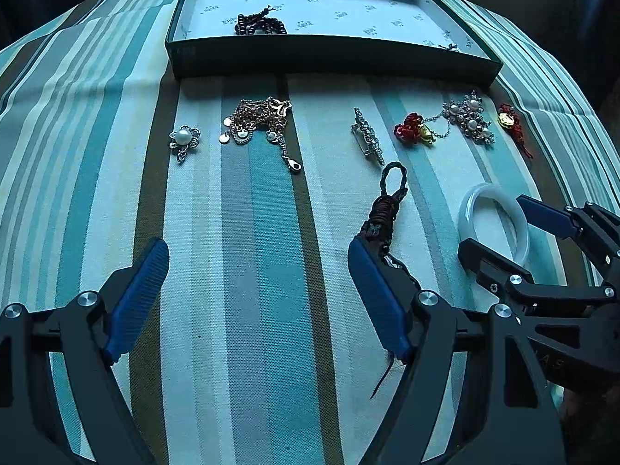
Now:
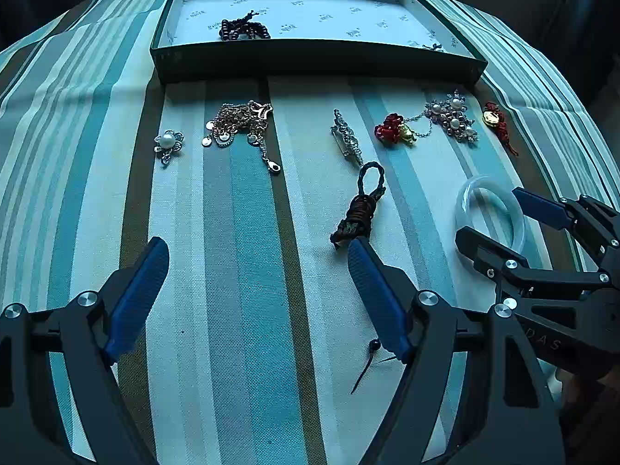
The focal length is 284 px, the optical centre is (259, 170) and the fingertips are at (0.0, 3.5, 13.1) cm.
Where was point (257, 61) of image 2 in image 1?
[275, 57]
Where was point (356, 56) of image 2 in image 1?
[373, 54]
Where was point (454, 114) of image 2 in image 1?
[471, 115]
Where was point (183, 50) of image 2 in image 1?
[199, 44]
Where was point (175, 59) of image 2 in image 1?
[191, 53]
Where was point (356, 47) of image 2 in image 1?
[373, 45]
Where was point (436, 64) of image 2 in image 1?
[452, 64]
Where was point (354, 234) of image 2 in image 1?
[377, 236]
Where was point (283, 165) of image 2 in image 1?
[304, 163]
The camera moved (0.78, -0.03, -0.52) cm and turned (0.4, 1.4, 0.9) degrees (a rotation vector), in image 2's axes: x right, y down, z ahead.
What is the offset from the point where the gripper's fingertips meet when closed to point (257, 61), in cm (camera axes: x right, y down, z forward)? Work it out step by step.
In image 1: (275, 57)
Lens distortion: small
Without the rotation = (275, 57) rotated by (-0.4, -1.4, -0.9) degrees = (266, 59)
Parallax in x = 266 − 257 = 9 px, too small to triangulate
Depth ≈ 21.2 cm
Right of the camera ≈ -0.2 cm
Down from the camera ≈ -8.6 cm
Offset = (right, down, depth) − fingertips = (-0.2, -8.6, 21.2) − (0.0, 3.5, 13.1) = (-0.2, -12.1, 8.1) cm
Between the fingers? no
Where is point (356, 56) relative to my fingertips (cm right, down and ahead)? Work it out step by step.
In image 1: (373, 54)
Lens distortion: too large to triangulate
Depth ≈ 21.3 cm
Right of the camera ≈ 8.0 cm
Down from the camera ≈ -9.5 cm
Offset = (right, down, depth) − fingertips = (8.0, -9.5, 21.3) − (0.0, 3.5, 13.1) = (8.0, -13.0, 8.2) cm
Between the fingers? no
